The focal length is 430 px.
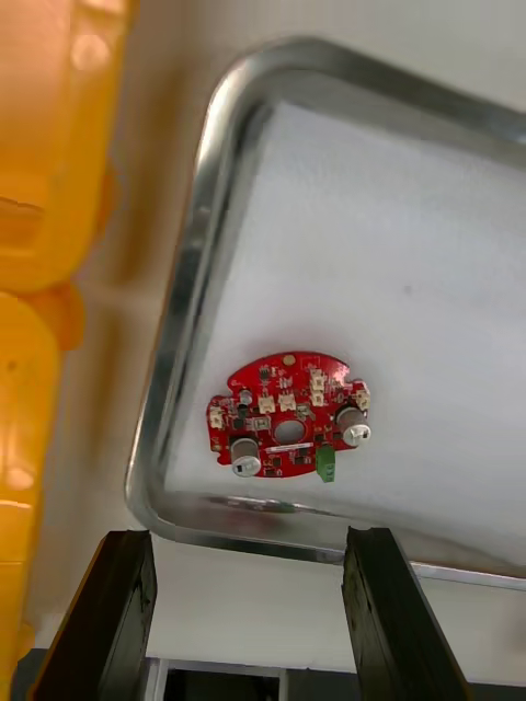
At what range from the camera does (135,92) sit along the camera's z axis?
19.1 centimetres

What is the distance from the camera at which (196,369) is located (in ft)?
0.771

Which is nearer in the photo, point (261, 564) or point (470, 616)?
point (261, 564)

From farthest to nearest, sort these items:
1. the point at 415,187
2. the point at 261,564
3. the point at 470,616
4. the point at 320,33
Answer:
the point at 470,616
the point at 261,564
the point at 415,187
the point at 320,33

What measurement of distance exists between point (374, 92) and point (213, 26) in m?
0.076

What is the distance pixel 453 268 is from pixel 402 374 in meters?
0.065

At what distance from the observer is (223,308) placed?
0.737 feet

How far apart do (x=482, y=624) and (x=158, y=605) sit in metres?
0.266

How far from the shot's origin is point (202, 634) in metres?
0.320

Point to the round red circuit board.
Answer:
[287, 416]

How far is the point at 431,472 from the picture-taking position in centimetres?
27.9

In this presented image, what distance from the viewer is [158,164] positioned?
20.3 centimetres

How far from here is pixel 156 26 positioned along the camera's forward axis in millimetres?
183

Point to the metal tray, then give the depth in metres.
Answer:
(182, 360), 0.225 metres

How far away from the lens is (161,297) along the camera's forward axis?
22.5 cm

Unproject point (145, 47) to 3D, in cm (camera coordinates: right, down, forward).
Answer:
(-4.7, -12.8, 18.6)

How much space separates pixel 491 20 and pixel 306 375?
18.7cm

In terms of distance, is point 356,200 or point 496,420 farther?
point 496,420

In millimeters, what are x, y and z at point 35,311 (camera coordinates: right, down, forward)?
(-79, -10, 155)
